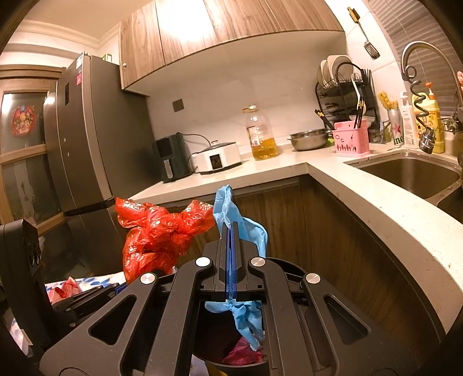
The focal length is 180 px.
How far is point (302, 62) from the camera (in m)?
0.999
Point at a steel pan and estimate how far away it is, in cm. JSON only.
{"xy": [309, 140], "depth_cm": 93.4}
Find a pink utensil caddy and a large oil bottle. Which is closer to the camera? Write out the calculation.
Pink utensil caddy: pixel (352, 138), depth ≈ 52.3 cm
Large oil bottle: pixel (260, 135), depth ≈ 99.7 cm
Comparison: 52.3 < 99.7
Closer to the camera: pink utensil caddy
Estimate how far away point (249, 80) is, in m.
1.115
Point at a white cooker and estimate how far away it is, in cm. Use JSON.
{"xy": [217, 158], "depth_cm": 97.0}
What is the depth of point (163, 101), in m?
1.247
